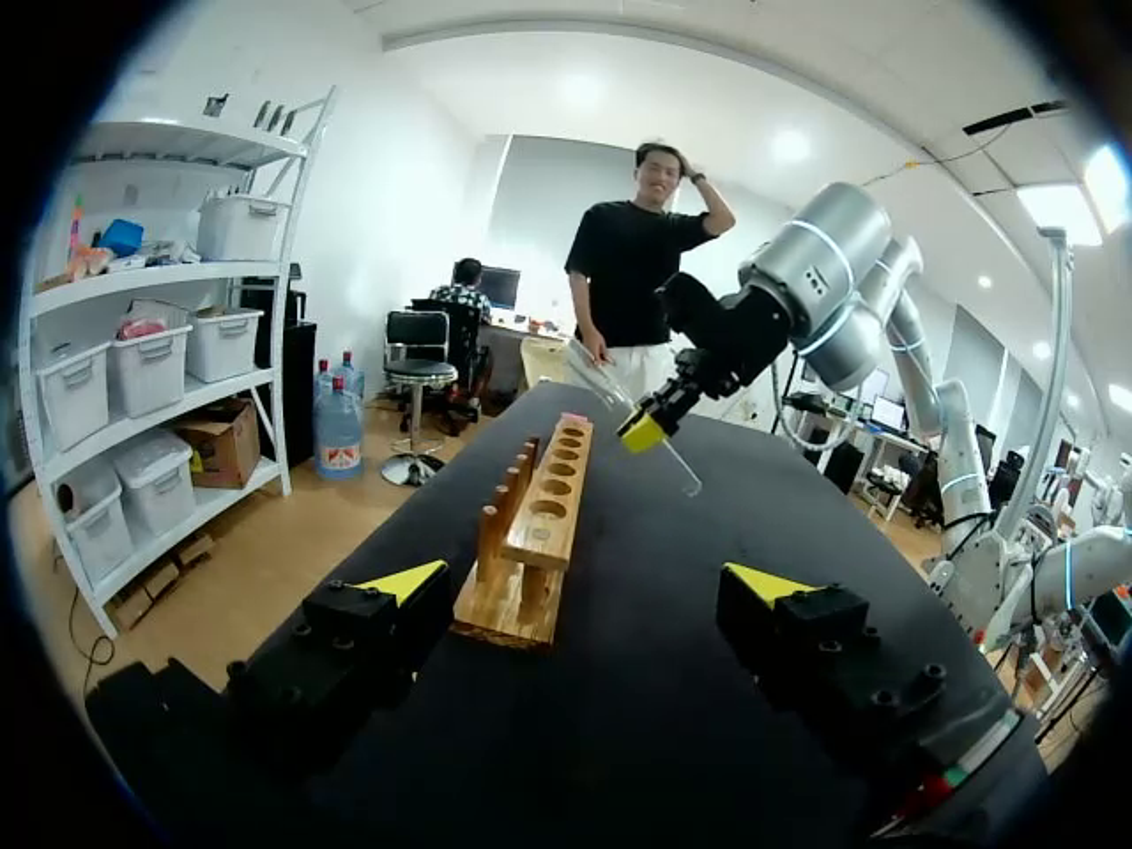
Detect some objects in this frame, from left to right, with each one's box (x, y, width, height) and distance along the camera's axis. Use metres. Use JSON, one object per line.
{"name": "blue plastic container", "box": [315, 377, 48, 102], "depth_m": 1.454}
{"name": "black office chair", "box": [382, 311, 76, 175], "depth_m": 1.683}
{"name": "black office chair", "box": [412, 299, 78, 136], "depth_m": 2.358}
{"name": "wooden test tube rack", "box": [451, 416, 142, 231], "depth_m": 0.237}
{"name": "computer monitor", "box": [479, 265, 41, 45], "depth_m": 2.602}
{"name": "computer monitor", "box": [872, 394, 34, 36], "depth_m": 2.203}

